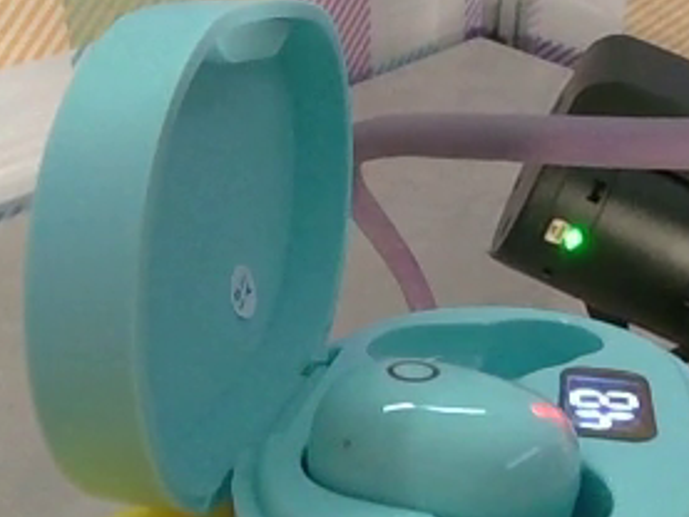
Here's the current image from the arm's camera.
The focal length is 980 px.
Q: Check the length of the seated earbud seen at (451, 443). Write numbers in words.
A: twenty millimetres
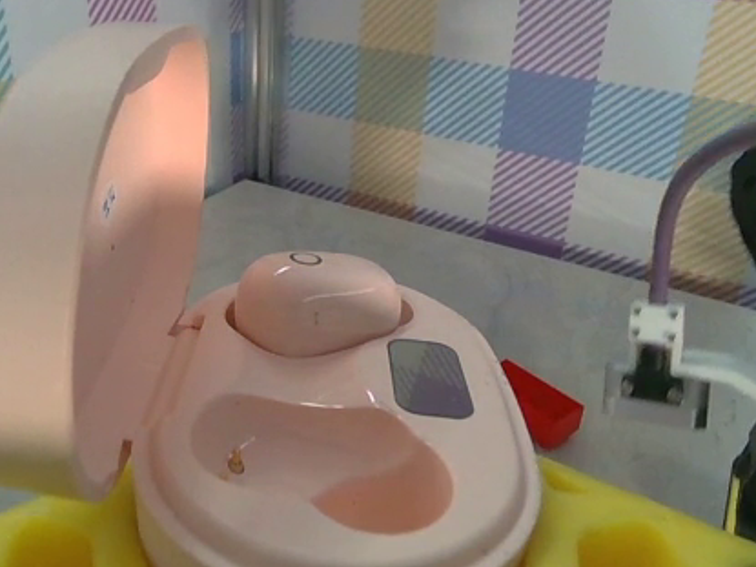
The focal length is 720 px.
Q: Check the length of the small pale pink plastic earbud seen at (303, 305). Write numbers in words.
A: twenty-two millimetres
